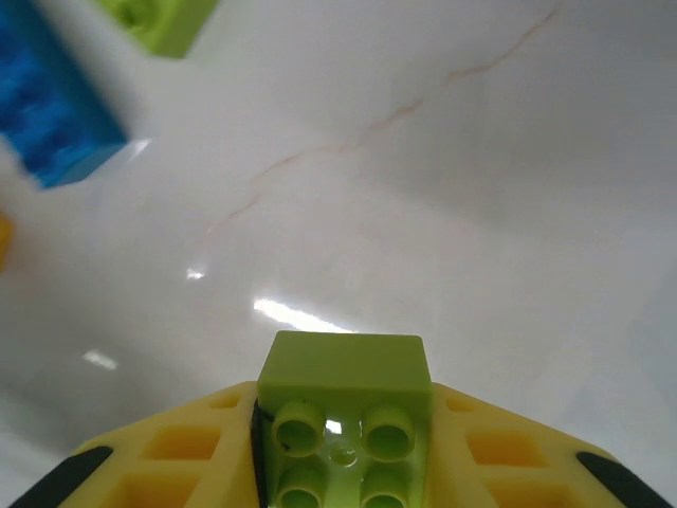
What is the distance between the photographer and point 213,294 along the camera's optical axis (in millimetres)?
173

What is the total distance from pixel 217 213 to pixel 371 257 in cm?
6.1

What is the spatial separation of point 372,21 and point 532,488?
0.124 meters

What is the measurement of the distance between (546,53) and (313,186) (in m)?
0.082

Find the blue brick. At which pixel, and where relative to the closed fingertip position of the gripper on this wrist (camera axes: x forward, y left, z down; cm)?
(53,116), offset (4.3, 9.6, -7.9)

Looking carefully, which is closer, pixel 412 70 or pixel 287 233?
pixel 412 70

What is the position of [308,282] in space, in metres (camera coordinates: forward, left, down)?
(0.161, 0.011, 0.011)

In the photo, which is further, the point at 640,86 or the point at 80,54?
the point at 80,54

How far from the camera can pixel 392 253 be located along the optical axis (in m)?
0.149

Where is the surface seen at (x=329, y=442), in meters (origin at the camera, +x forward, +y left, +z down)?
(0.076, 0.001, 0.034)

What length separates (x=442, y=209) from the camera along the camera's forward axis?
0.140 meters

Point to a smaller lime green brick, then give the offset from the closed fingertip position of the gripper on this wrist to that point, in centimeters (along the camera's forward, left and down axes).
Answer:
(344, 370), offset (-1.7, 0.0, -1.2)

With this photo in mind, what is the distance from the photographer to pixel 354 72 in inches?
5.15

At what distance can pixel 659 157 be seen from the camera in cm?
12.1

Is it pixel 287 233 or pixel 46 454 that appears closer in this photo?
pixel 287 233

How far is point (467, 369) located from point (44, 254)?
0.617 ft

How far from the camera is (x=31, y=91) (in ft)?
0.442

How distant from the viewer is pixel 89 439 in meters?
0.224

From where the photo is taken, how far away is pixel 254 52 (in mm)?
135
